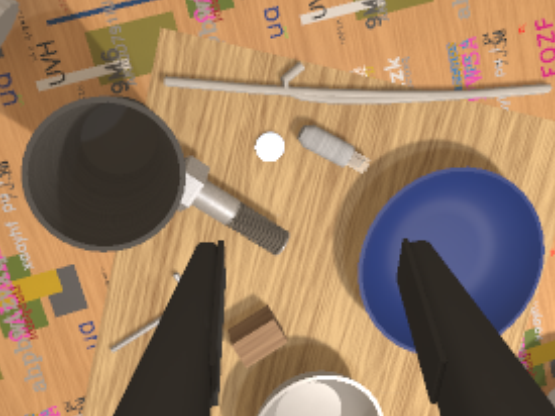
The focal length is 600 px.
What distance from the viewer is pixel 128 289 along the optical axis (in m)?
0.43

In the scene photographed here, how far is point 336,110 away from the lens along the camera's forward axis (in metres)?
0.42

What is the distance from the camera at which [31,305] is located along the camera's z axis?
0.42 meters

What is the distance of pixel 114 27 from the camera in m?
0.37

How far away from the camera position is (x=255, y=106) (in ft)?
1.33

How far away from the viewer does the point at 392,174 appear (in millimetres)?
440

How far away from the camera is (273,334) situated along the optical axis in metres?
0.43

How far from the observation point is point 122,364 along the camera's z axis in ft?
1.45

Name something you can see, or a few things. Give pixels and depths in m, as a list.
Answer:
- coin (269, 146): 0.414 m
- plug (331, 148): 0.411 m
- cup (103, 174): 0.390 m
- bolt (229, 209): 0.397 m
- block (257, 336): 0.431 m
